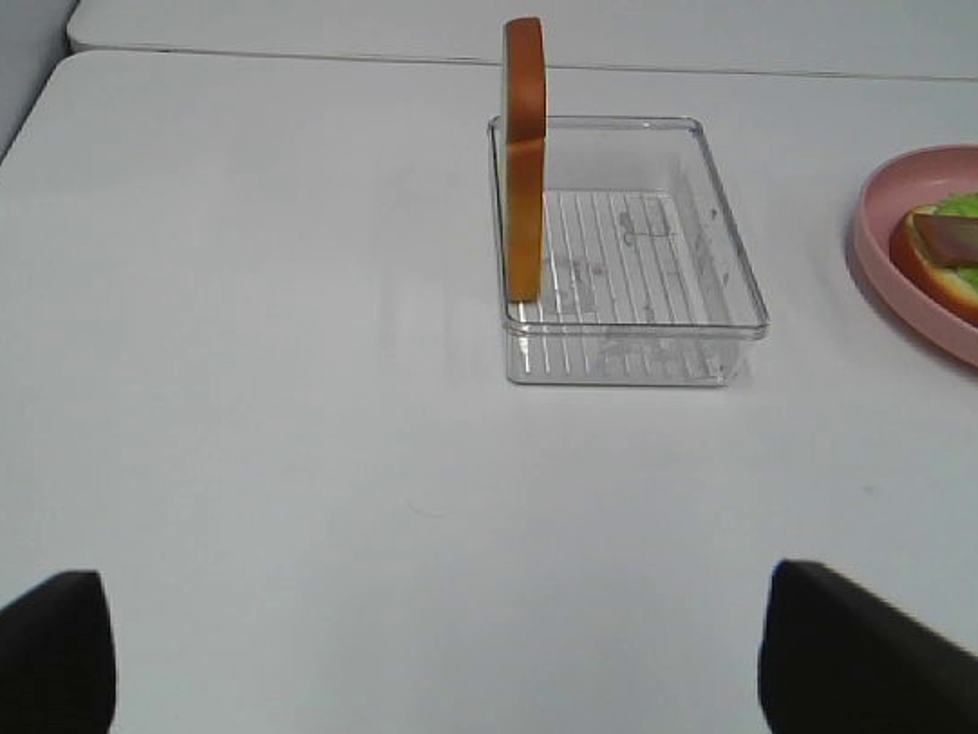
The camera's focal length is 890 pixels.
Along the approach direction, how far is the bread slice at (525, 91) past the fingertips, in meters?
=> For the fingertips to be even with the bread slice at (525, 91), the arm must advance 0.365 meters.
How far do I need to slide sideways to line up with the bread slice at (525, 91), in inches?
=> Seen from the wrist camera, the bread slice at (525, 91) is offset from the fingertips by 1.9 inches to the right.
